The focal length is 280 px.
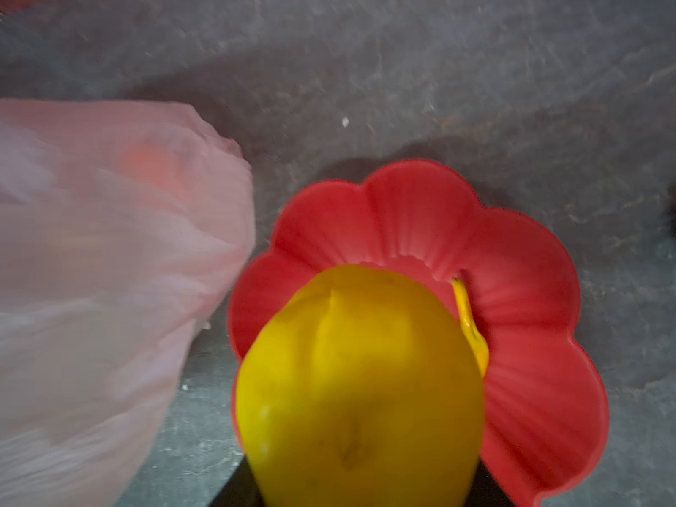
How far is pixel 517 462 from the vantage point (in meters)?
0.175

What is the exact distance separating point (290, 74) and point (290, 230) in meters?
0.178

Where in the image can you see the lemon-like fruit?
(358, 385)

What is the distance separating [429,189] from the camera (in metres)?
0.204

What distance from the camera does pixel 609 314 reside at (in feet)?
0.629

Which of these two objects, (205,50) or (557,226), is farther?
(205,50)

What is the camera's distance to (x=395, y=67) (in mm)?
268

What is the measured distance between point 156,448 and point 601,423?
1.261 feet

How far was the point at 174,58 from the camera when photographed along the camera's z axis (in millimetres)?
371

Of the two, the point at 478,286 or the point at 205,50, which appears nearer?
the point at 478,286

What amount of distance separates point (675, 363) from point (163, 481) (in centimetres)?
44.5

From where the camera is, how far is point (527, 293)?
0.607ft

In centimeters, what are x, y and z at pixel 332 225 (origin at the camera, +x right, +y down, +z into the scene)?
(-0.4, -2.2, 24.1)

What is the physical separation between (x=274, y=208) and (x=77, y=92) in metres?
0.380

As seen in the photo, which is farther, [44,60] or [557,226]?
[44,60]

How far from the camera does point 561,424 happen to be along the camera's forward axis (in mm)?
166

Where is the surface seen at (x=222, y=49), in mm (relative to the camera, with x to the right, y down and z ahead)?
(-137, -230, 345)

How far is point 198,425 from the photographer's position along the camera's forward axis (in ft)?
0.979
